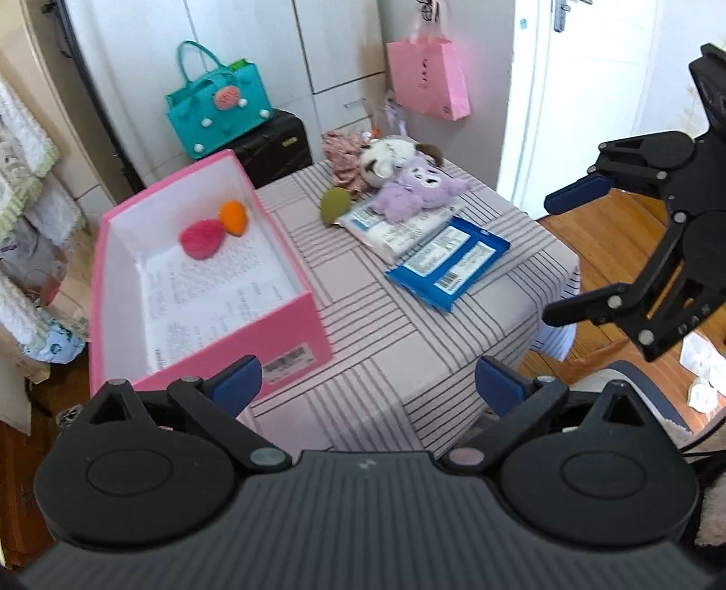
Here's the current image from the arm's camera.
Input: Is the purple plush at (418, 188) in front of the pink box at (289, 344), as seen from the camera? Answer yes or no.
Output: No.
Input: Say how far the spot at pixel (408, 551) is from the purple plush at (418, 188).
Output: Approx. 396 millimetres.
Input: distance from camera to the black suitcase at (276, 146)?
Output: Approx. 971 millimetres.
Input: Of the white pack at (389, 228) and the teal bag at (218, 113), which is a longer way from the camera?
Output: The teal bag.
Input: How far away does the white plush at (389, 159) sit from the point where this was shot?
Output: Approx. 430 millimetres.
